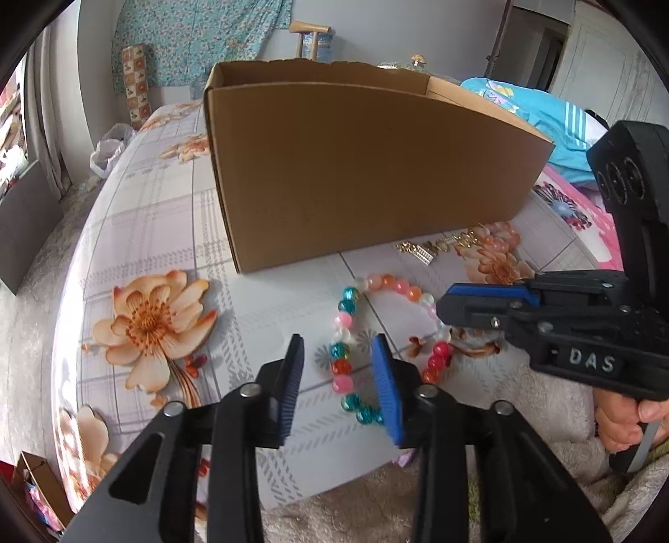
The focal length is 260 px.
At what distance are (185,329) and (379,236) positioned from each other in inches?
5.63

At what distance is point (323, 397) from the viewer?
11.9 cm

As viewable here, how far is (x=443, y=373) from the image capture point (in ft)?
0.437

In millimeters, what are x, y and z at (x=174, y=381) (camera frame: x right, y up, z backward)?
(-84, -53, -109)

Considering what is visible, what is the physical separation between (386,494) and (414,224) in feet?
0.589

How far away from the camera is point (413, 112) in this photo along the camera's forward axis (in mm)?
105

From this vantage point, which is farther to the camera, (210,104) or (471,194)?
(471,194)

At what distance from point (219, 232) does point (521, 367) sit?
0.243 metres

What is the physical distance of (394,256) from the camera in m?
0.185

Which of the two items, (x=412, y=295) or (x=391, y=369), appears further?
(x=412, y=295)

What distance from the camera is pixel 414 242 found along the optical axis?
19.7 cm

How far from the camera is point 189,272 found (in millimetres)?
152

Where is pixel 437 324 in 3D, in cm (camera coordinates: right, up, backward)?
(6.5, -2.7, -15.4)

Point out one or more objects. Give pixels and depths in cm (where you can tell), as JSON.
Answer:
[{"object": "gold charm chain", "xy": [435, 247]}, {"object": "pink bead bracelet", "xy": [497, 238]}, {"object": "cardboard box", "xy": [368, 167], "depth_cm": 12.7}]

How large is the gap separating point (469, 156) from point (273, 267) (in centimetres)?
15.4

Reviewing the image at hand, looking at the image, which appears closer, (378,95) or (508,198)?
(378,95)

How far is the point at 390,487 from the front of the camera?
95 millimetres

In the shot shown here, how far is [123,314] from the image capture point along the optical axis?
12.2cm
